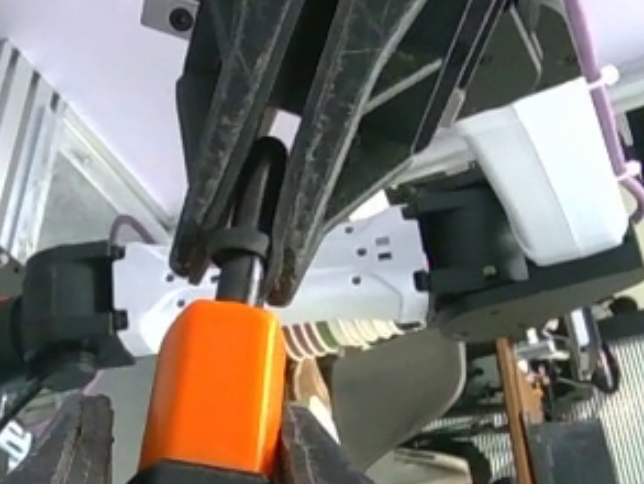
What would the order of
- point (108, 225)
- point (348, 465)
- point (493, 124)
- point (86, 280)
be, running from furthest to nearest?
point (108, 225) > point (86, 280) > point (493, 124) > point (348, 465)

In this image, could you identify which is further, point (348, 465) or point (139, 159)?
point (139, 159)

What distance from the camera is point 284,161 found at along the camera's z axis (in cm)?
16.0

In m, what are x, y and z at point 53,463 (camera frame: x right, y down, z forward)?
(-0.033, 0.027, 0.100)

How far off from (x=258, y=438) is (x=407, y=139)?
3.75 inches

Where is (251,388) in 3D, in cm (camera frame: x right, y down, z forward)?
(-1.0, 2.1, 12.5)

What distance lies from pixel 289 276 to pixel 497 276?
338mm

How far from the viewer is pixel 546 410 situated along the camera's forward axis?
3.540 m

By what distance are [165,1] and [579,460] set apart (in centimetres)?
291.1

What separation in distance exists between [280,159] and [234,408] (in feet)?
0.177

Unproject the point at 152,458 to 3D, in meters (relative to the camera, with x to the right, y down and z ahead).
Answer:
(-0.024, 0.031, 0.119)

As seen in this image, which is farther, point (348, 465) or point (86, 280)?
point (86, 280)

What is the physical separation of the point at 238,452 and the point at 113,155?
0.810 meters

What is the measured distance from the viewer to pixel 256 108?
15.1 cm

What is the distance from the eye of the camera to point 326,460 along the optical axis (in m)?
0.105

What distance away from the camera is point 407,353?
2327 millimetres

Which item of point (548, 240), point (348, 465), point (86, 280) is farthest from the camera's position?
point (86, 280)

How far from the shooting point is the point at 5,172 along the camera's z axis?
2.345 feet

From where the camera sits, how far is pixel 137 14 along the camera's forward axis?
766mm

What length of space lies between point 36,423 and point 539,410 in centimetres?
281.7

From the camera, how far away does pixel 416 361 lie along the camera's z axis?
2.312 meters

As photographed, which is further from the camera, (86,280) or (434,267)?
(86,280)

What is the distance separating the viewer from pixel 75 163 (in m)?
0.823
